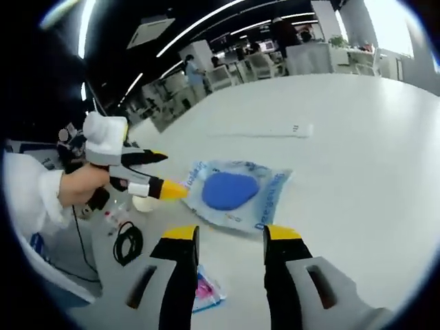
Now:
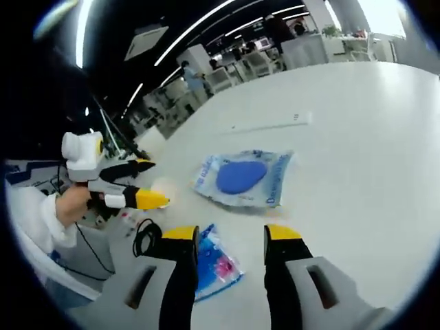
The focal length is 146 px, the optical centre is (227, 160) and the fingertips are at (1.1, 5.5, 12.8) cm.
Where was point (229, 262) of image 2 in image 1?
[209, 285]
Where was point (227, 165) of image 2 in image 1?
[216, 174]
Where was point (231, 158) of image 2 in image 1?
[221, 168]
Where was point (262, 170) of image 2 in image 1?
[254, 187]
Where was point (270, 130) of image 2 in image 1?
[267, 140]
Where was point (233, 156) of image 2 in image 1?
[223, 165]
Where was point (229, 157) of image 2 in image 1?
[219, 167]
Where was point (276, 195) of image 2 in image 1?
[268, 221]
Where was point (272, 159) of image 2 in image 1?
[266, 176]
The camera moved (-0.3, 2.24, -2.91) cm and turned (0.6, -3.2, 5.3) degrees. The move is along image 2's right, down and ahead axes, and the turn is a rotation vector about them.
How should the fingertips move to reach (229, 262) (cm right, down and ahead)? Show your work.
Match in image 1: (209, 285)
Lens distortion: too large to triangulate
Depth by eye ≈ 15.8 cm
Right of the camera ≈ 0.2 cm
Down from the camera ≈ 13.4 cm
Offset = (right, down, depth) − fingertips = (0.2, 13.4, 15.8) − (1.1, 5.5, 12.8) = (-0.9, 7.9, 3.0) cm
Between the fingers? no
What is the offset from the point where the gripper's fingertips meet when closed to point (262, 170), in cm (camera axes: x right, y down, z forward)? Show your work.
Match in image 1: (254, 187)
Lens distortion: small
Without the rotation = (254, 187) rotated by (-0.6, 3.2, -5.3) degrees = (265, 186)
Disparity in y = 186 − 170 = 16 px
Pixels from centre = 186 − 160 = 26 px
Depth = (focal length × move down − pixels from centre × move ahead) / disparity = (146 × 2.24 − 26 × (-2.91)) / 16 = (327.04 − (-75.66)) / 16 = 402.7 / 16 = 25.2 cm
Right of the camera ≈ 6.2 cm
Down from the camera ≈ 1.7 cm
Offset = (right, down, depth) − fingertips = (6.2, 1.7, 25.2) − (1.1, 5.5, 12.8) = (5.1, -3.8, 12.4) cm
Between the fingers? no
